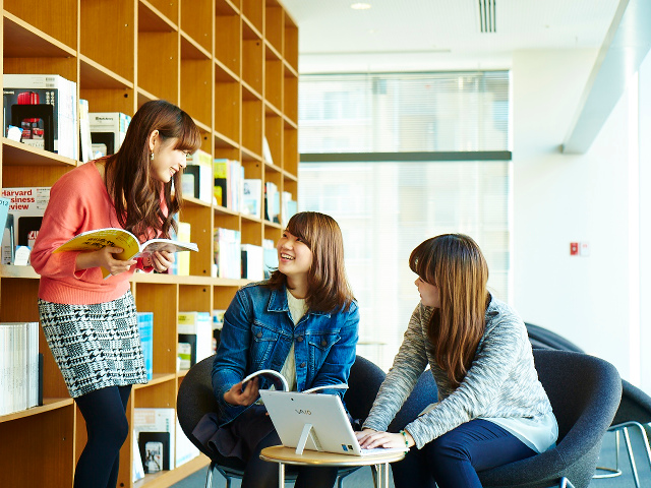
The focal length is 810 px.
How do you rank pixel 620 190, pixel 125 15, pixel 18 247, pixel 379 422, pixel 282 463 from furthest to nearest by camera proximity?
pixel 620 190 → pixel 125 15 → pixel 18 247 → pixel 379 422 → pixel 282 463

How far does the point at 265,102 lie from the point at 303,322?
3556 millimetres

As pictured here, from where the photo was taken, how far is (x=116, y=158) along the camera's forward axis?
2.54 m

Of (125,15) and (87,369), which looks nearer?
(87,369)

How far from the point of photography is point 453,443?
2.28 m

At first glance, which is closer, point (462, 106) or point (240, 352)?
point (240, 352)

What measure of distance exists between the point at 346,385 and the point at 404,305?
19.6 ft

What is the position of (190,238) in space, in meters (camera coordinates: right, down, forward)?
(-0.77, -0.03, 4.62)

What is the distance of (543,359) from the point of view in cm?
288

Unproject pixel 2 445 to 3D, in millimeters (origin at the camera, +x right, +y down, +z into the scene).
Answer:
(-1215, 760, 3029)

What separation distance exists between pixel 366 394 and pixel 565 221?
532 cm

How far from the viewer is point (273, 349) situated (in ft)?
8.53

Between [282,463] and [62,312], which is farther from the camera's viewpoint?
[62,312]

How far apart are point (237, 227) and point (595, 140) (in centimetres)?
408

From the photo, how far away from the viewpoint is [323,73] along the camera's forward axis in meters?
8.57

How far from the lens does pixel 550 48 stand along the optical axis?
7715 millimetres

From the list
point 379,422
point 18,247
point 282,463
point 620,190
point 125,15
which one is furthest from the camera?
point 620,190

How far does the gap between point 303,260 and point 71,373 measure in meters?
0.79

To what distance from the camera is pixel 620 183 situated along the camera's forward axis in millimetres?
7590

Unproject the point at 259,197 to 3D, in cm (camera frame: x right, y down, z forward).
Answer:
(-46, -33, 569)

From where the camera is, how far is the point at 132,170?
2488mm

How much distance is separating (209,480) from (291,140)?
173 inches

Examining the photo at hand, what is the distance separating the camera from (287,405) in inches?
77.5
